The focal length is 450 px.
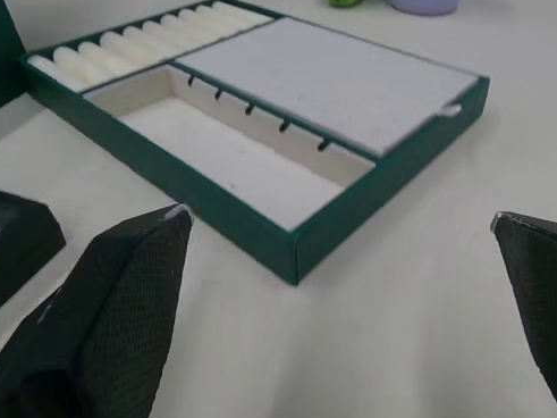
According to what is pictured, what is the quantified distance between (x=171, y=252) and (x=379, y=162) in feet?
0.339

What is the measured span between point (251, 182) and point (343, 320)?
76mm

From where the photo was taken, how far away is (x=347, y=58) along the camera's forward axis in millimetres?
246

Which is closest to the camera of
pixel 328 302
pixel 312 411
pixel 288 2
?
pixel 312 411

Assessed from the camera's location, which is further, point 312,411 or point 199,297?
point 199,297

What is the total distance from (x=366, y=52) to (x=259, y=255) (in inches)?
5.98

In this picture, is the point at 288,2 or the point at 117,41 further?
the point at 288,2

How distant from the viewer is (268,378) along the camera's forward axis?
13.2 cm

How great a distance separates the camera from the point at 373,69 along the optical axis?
0.234 meters

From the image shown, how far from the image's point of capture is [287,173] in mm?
198

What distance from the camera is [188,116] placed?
235mm

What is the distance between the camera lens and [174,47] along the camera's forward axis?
0.267 m

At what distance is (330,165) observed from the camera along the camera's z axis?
0.189 meters

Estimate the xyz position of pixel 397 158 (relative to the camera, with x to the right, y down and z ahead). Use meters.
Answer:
(0.048, -0.020, 0.175)

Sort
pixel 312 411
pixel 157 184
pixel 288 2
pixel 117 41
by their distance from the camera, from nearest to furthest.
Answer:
pixel 312 411 → pixel 157 184 → pixel 117 41 → pixel 288 2

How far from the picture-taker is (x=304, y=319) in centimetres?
14.6

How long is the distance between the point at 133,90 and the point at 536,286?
212mm

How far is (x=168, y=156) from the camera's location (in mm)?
177

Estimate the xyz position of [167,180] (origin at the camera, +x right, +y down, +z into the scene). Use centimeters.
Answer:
(-4.6, -1.2, 18.7)

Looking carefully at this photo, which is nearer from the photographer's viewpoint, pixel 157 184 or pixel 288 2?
pixel 157 184

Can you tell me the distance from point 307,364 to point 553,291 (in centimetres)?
7.7

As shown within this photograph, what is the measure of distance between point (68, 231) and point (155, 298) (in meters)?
0.115

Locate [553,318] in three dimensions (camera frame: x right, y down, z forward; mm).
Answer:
(49, 20, 77)
